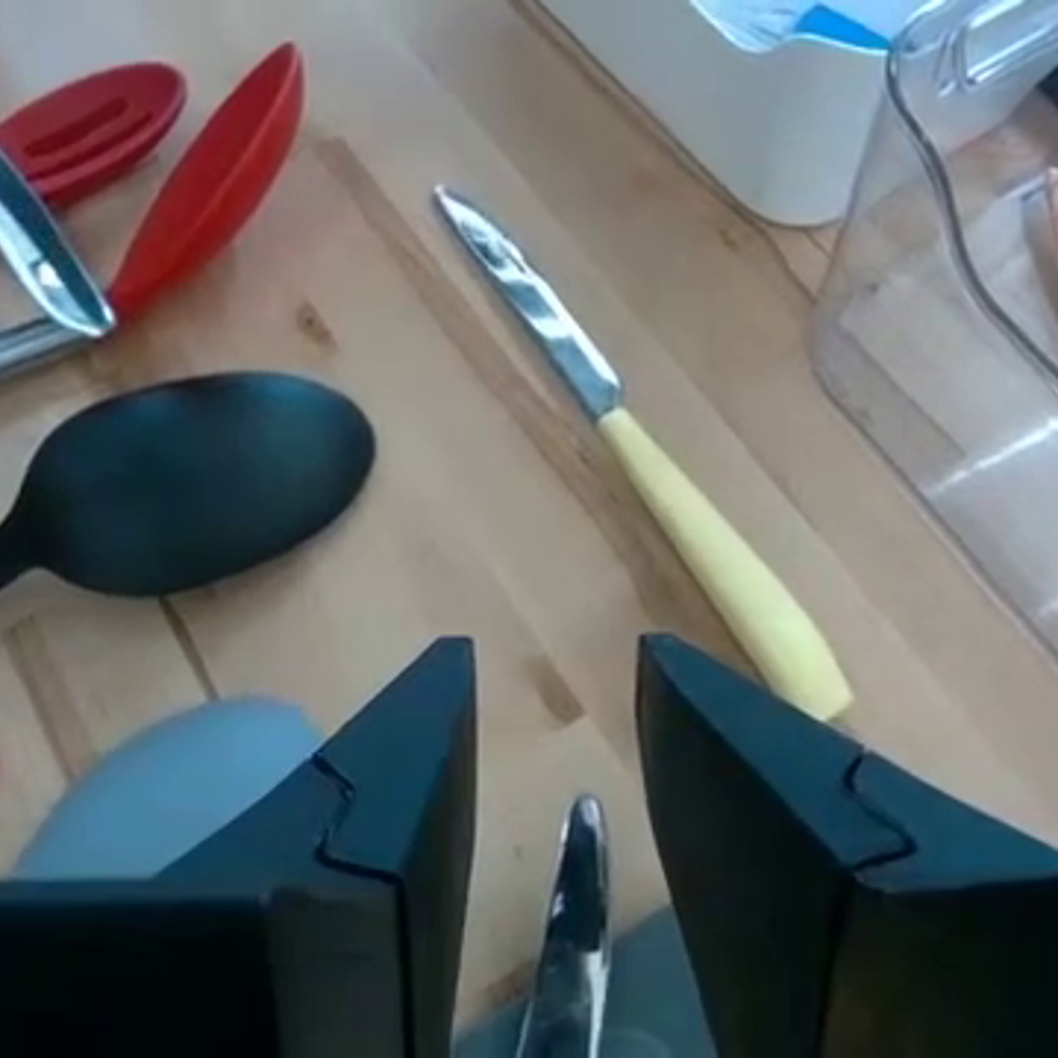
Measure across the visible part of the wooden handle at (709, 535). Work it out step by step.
True span ≈ 10.8 cm
Edge pixels: (622, 408), (833, 716)
Span in the image = √((833 − 622)² + (716 − 408)²) = 373 px
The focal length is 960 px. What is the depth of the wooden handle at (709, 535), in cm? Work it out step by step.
Distance = focal length × true span / span in the image = 960 × 10.8 / 373 = 27.8 cm
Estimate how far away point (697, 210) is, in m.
0.332
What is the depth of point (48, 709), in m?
0.267
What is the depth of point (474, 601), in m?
0.278
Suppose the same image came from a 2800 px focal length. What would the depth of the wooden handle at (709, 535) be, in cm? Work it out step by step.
Distance = focal length × true span / span in the image = 2800 × 10.8 / 373 = 81.1 cm
